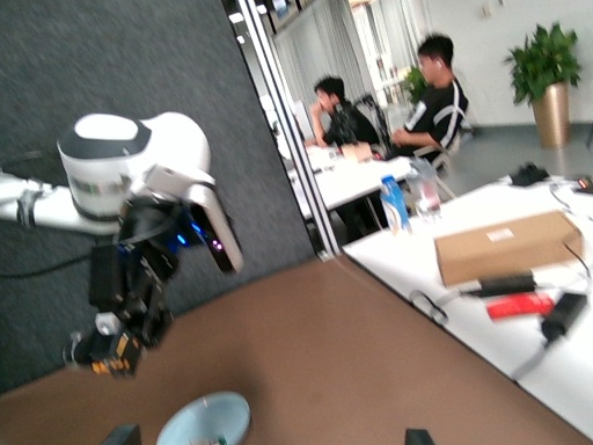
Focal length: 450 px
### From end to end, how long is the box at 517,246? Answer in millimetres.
Roughly 297 millimetres

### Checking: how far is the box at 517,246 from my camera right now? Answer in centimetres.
Roughly 97.0 centimetres

